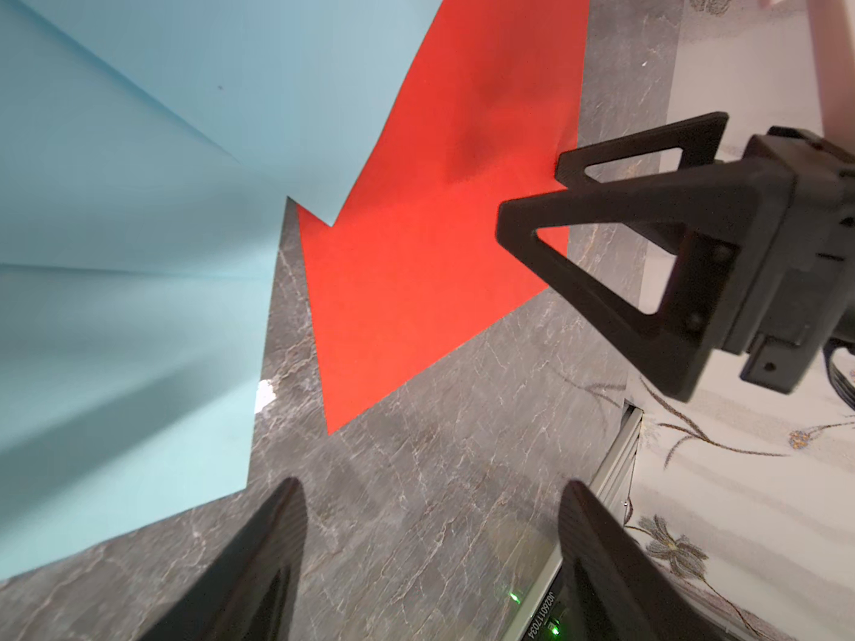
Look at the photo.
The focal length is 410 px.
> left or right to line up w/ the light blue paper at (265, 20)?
Left, as far as I can tell.
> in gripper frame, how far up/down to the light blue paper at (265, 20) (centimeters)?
Go 9.4 cm up.
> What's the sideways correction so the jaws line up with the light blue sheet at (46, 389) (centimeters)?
Just about 7.5 cm left.
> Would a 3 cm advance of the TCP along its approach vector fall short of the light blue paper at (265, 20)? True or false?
True
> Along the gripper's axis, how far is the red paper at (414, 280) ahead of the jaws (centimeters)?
7.7 cm more.
